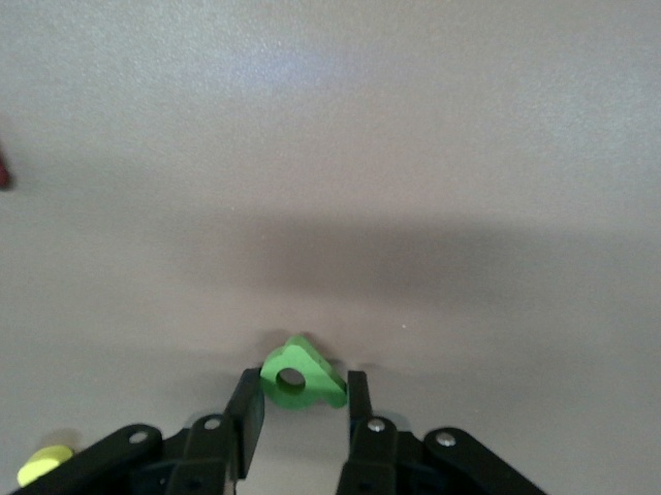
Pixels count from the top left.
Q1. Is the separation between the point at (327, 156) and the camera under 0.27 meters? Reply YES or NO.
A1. YES

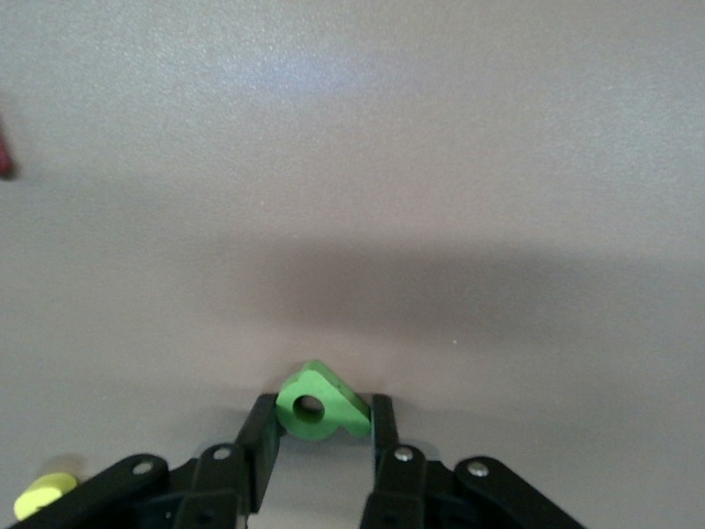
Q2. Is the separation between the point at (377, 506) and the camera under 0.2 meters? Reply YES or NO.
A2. YES

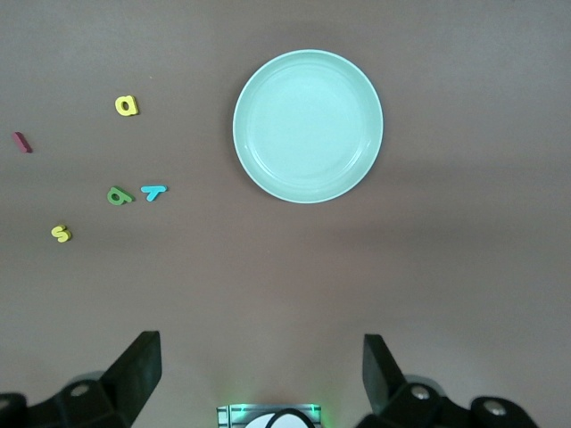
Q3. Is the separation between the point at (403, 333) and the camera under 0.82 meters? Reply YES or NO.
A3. YES

